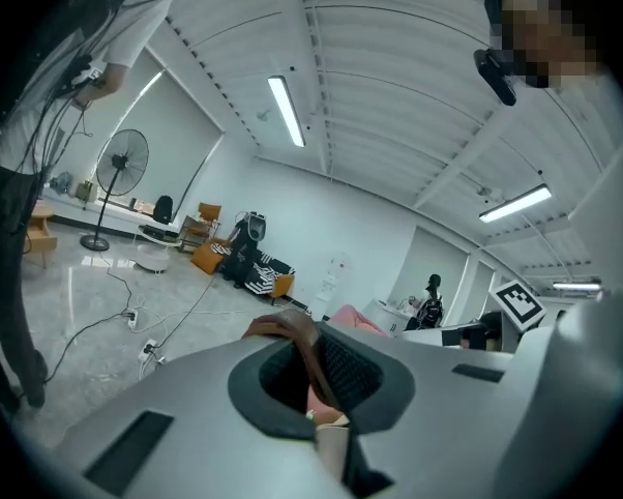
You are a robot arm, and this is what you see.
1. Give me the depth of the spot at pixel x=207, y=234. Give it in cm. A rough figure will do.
288
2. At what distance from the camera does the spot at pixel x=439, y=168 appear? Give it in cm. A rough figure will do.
168
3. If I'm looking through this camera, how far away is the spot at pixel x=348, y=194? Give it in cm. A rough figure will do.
301
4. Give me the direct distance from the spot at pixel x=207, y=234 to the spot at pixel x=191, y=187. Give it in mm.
1003
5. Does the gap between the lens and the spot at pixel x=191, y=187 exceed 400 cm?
Nope.
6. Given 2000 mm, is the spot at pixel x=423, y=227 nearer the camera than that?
Nope.
